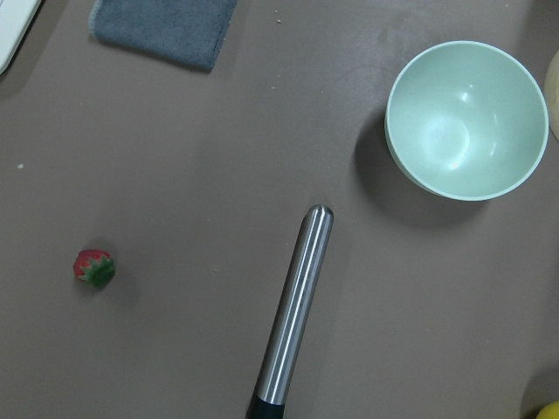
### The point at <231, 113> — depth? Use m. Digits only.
0.382

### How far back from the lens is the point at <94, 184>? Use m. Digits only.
0.372

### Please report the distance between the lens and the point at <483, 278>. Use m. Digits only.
0.371

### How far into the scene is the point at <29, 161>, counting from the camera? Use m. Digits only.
0.373

